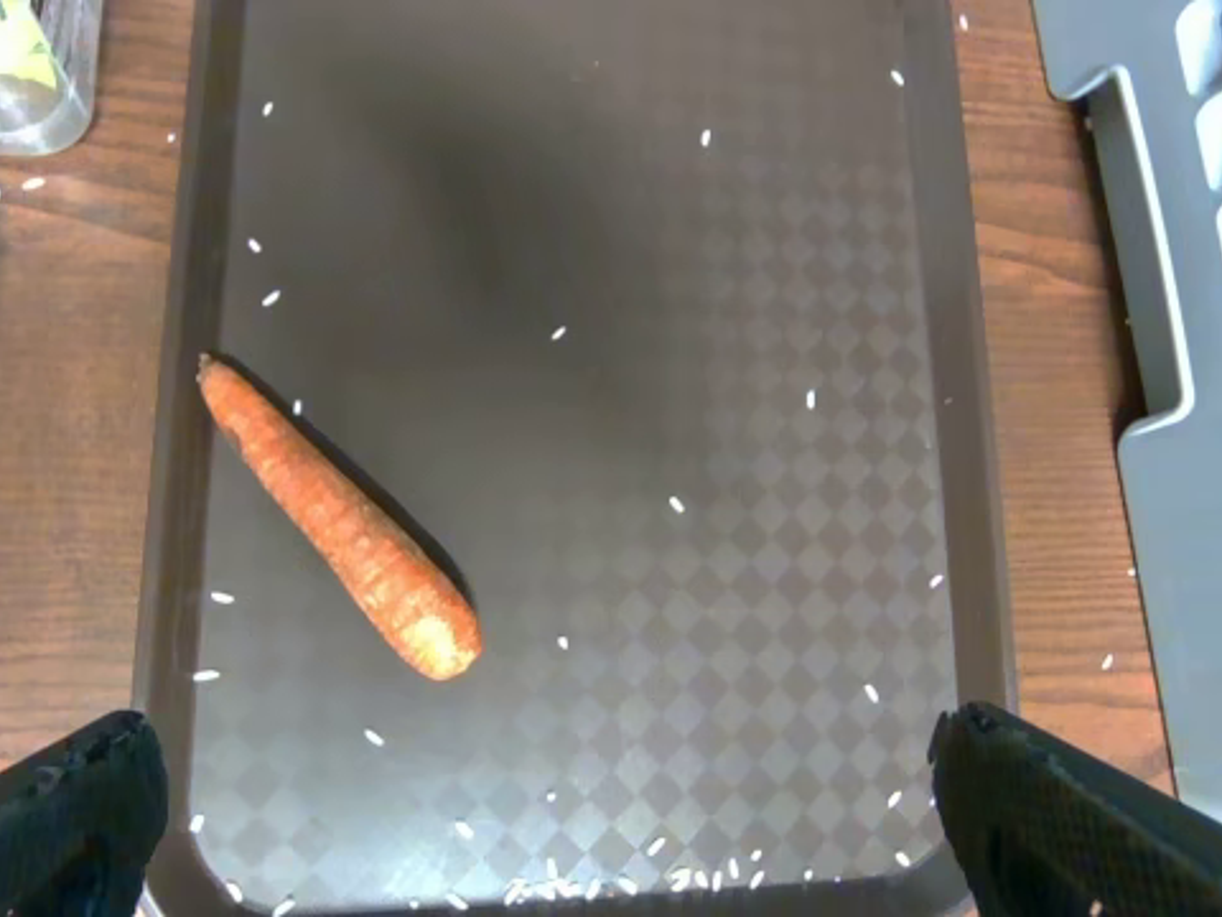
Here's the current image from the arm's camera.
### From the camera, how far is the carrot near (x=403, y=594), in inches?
Looks like 10in.

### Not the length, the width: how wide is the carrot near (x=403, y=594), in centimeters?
It's about 2cm across.

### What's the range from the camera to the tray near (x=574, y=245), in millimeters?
It's roughly 310mm from the lens.

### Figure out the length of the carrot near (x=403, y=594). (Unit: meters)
About 0.13m, I think.

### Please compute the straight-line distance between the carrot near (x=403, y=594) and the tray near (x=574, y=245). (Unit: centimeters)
Approximately 15cm.

